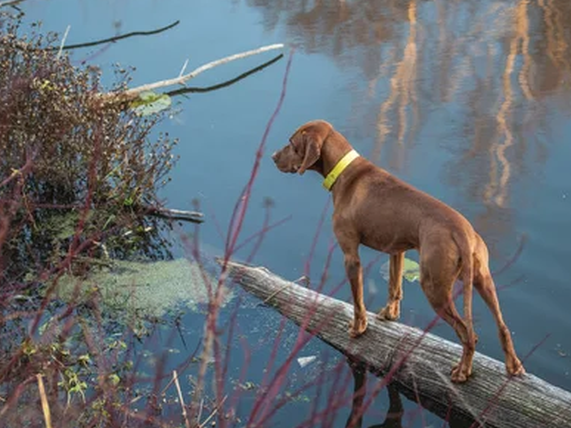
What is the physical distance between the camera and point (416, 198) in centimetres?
537

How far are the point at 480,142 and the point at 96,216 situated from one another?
345cm

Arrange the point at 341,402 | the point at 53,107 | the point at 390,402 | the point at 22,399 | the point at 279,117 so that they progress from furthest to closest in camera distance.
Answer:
the point at 279,117, the point at 53,107, the point at 390,402, the point at 22,399, the point at 341,402

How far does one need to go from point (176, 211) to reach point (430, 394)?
2.94 metres

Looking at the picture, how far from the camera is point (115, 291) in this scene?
7.01m

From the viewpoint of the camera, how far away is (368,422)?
6023 millimetres

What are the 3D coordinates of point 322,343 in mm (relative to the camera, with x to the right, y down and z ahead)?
(210, 737, 6425)

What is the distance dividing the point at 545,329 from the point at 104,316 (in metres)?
2.63

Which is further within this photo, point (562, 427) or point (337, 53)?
point (337, 53)

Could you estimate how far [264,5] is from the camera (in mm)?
12841

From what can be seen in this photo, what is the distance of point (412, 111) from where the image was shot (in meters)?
10.2

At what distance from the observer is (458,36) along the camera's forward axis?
1176 cm

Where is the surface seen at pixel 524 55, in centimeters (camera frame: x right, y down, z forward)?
(236, -157, 1110)

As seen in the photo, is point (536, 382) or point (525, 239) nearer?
point (536, 382)

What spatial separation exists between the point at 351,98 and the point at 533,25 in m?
2.58

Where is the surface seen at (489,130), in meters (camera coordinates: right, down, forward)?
(1.75, -0.72, 9.66)

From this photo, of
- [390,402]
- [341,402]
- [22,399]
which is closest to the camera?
[341,402]

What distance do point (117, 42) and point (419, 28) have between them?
3217 millimetres

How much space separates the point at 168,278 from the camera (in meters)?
7.35

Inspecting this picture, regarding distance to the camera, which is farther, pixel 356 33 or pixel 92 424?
pixel 356 33

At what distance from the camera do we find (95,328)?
6.67 m

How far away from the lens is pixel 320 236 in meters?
8.00

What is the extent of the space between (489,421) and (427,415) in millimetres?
601
